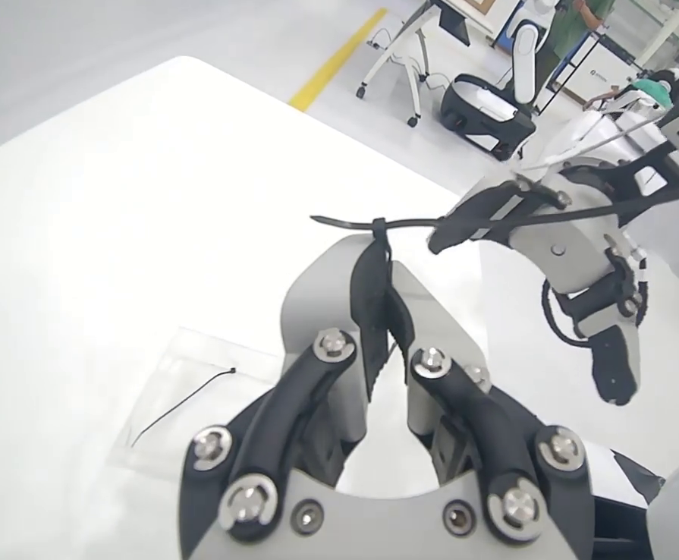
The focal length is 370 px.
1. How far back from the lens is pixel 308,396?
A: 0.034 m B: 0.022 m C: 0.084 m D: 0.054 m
C
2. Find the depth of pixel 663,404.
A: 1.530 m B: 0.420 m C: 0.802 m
A
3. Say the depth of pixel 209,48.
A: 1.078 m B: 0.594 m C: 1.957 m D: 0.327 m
C
